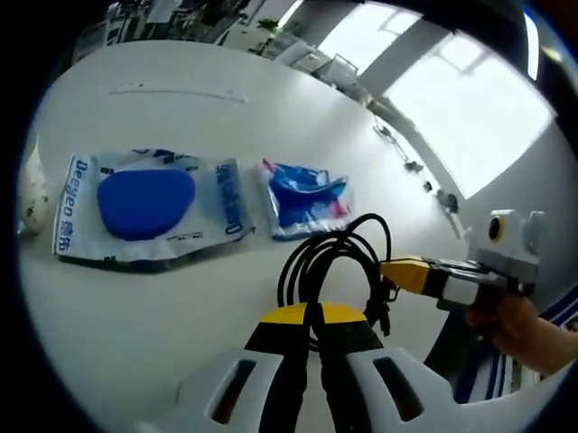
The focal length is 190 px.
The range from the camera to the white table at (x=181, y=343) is 10.1 cm.
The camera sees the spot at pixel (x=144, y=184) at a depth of 13.1 cm.
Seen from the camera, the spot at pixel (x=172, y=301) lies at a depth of 11.4 cm.
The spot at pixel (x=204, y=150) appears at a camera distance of 20.7 cm.
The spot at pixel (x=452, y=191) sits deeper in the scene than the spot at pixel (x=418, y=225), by 111.7 cm.
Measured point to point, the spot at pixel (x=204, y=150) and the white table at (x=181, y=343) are 21.6 cm apart.
